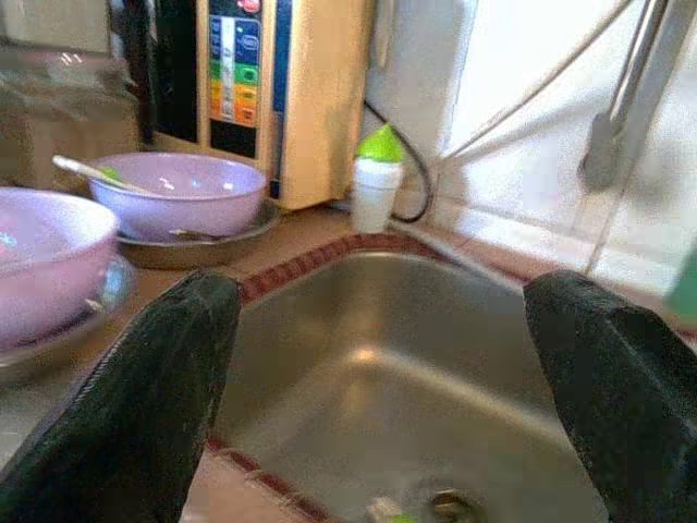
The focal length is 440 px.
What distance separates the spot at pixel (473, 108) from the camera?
49.3 cm
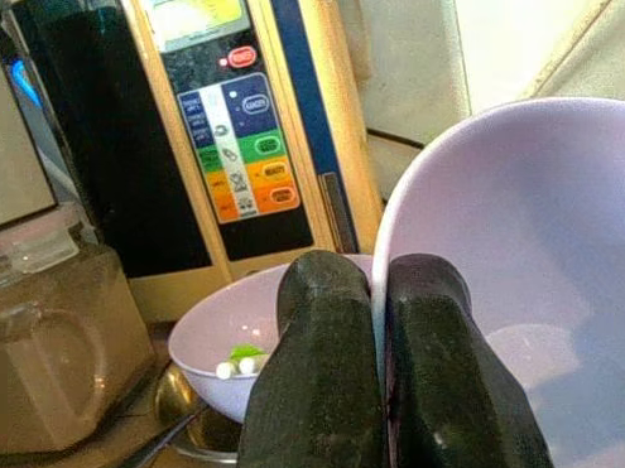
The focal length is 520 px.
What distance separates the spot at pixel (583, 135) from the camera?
13.1 cm
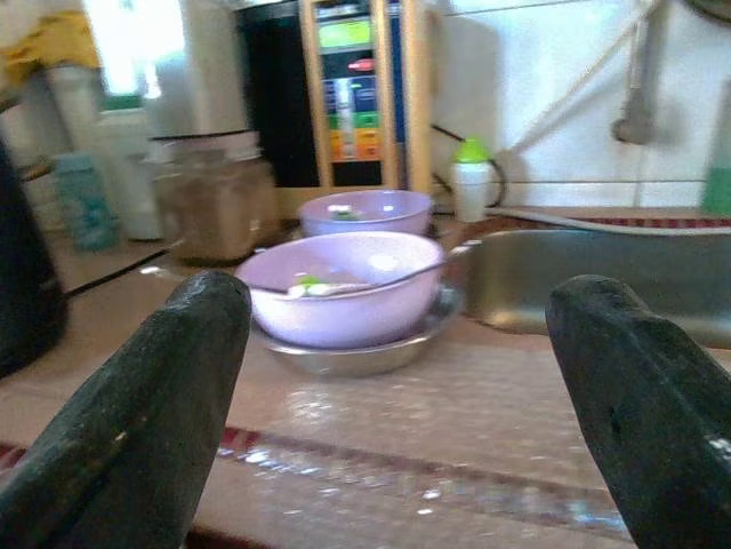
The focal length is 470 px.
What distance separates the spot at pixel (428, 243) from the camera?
35.4 cm
